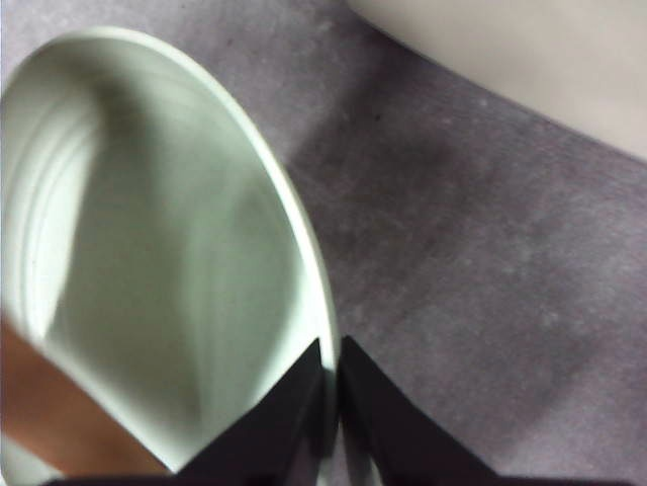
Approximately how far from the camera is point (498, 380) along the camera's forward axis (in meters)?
0.205

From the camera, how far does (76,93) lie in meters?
0.154

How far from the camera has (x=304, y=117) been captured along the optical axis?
293 millimetres

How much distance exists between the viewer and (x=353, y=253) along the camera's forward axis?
249 millimetres

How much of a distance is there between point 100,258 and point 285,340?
0.084m

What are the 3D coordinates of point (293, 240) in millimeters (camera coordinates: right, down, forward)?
(-10, 0, 125)

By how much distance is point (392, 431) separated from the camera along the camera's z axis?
0.076 meters

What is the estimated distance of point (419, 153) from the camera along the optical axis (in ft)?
0.819

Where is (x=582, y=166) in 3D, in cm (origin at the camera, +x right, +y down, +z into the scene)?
(11.6, -3.5, 21.2)

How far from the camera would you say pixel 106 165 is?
16.4 centimetres

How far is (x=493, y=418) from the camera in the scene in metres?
0.202

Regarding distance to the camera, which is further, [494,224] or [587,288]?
[494,224]

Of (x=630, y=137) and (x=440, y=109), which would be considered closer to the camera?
(x=630, y=137)

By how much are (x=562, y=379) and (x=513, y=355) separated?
0.069ft

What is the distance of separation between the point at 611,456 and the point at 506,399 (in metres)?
0.043

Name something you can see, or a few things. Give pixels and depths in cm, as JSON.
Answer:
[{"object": "plate", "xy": [153, 254], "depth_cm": 16.0}]

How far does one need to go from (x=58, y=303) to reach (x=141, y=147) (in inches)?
2.67

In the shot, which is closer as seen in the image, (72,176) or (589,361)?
(72,176)
